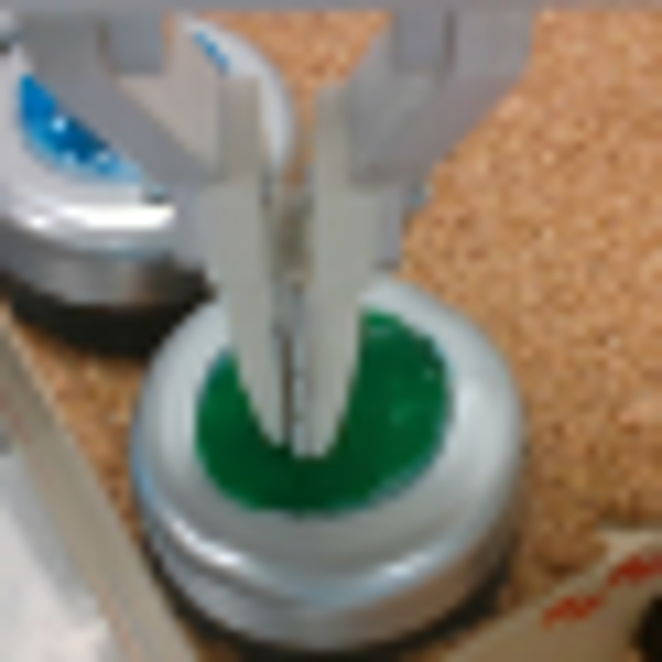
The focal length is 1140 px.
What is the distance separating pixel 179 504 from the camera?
17.9 cm

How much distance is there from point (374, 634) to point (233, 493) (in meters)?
0.032

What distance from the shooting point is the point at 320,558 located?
173 millimetres

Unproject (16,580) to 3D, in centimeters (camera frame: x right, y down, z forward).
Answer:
(-18.5, 14.8, 66.9)

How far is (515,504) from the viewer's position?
0.186 metres

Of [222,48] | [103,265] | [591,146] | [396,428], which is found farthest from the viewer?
[591,146]

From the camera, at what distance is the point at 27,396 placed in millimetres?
295

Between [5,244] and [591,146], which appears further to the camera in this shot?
[591,146]

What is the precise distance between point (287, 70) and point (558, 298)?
0.318 ft

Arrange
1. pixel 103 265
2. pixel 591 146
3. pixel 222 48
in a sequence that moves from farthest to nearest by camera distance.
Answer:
pixel 591 146 → pixel 222 48 → pixel 103 265

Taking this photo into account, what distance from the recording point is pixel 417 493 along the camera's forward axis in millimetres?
177

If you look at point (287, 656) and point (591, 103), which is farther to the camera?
point (591, 103)

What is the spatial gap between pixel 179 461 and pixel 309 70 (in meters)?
0.142

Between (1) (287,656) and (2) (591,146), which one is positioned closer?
(1) (287,656)

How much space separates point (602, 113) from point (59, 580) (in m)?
0.492

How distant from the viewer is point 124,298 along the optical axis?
0.718 ft

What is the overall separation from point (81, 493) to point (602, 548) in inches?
5.22

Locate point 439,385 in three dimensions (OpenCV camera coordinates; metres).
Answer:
(0.018, 0.009, 0.186)

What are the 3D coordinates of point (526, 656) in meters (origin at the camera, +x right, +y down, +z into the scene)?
(0.040, 0.066, 0.231)

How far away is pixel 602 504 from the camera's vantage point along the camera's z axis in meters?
0.214

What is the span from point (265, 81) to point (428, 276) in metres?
0.054

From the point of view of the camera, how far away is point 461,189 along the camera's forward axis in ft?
0.871

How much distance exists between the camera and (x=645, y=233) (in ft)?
0.835
